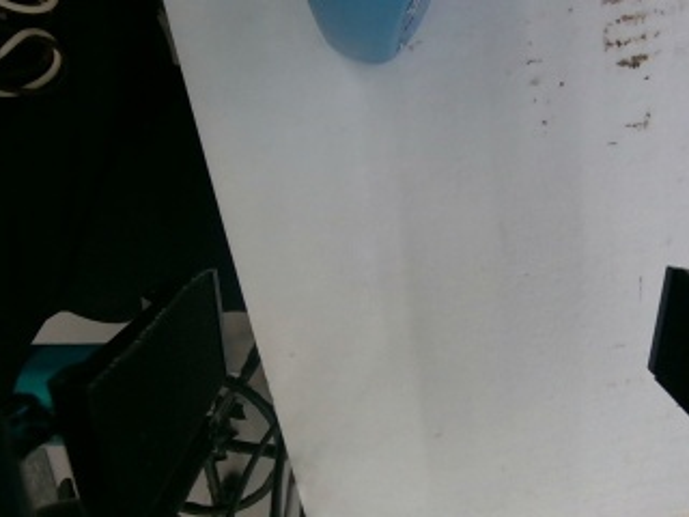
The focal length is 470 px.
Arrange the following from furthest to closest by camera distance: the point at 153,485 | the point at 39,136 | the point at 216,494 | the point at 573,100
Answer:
the point at 216,494
the point at 39,136
the point at 573,100
the point at 153,485

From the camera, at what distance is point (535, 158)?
0.26 metres

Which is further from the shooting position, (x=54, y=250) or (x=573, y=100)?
(x=54, y=250)

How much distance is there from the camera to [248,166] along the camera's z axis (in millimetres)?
267

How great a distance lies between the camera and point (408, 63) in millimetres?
247

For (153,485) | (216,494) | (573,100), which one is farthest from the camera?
(216,494)

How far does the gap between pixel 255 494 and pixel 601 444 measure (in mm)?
726

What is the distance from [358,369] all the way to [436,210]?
0.11 meters

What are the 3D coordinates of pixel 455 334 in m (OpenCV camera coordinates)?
(0.069, 0.047, 0.285)

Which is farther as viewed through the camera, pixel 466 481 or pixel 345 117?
pixel 466 481

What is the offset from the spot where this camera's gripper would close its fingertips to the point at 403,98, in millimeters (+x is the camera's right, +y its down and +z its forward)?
(13, -93, 141)

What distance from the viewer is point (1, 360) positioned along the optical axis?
39.5cm

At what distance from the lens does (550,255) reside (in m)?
0.27

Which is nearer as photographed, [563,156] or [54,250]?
[563,156]

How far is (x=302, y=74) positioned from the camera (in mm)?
252

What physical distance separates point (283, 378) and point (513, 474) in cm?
16.9

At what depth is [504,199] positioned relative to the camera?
0.26 metres

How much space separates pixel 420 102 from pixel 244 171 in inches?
4.14

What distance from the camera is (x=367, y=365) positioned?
0.29 meters

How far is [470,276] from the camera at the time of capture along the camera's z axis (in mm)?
274

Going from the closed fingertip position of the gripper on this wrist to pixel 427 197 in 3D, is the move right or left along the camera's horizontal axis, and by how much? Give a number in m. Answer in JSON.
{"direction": "right", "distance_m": 0.029}

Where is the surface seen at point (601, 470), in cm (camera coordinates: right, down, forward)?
(17.6, 14.5, 30.3)

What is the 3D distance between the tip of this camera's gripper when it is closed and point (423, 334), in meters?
0.18

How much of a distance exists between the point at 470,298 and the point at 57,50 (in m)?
0.34

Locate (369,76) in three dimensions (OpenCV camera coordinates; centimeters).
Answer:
(1.4, -9.8, 25.0)

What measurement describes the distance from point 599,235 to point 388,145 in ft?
0.44

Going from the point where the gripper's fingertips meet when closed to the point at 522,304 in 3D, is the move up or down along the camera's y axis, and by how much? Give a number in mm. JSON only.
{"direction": "down", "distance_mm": 22}
